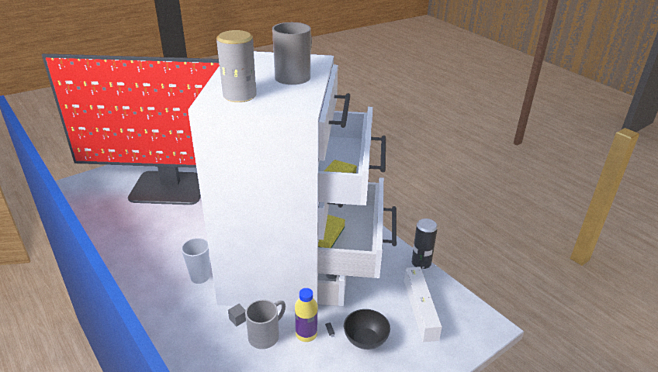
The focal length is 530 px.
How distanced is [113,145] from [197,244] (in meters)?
0.489

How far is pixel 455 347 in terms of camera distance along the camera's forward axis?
1188 mm

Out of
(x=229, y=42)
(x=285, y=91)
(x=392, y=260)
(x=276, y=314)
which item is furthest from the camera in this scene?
(x=392, y=260)

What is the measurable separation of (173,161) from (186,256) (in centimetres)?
43.8

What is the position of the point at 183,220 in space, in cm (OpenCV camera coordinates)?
(-42.4, 10.1, 154.8)

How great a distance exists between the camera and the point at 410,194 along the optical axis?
2.742 m

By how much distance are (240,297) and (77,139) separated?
75.2cm

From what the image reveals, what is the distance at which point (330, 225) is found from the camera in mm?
1310

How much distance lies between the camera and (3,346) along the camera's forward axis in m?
1.919

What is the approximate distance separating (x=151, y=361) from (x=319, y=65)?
2.318 feet

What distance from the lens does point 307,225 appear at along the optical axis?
1114 millimetres

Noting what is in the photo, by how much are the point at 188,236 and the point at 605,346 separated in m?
1.557

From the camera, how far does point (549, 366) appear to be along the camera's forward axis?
1.884m

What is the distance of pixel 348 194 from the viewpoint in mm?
1083

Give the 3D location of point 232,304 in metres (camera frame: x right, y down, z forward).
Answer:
(-0.232, 0.286, 1.274)

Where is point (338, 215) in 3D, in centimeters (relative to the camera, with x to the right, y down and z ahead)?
(2.5, 7.6, 139.2)

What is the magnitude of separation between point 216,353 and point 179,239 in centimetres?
41.9

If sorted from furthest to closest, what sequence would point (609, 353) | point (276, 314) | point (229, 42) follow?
point (609, 353) > point (276, 314) > point (229, 42)

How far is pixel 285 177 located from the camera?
105.1 centimetres

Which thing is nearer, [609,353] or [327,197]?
[327,197]

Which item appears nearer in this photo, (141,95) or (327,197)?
(327,197)

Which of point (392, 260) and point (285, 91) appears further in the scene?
point (392, 260)

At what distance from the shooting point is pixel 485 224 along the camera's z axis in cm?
255.0
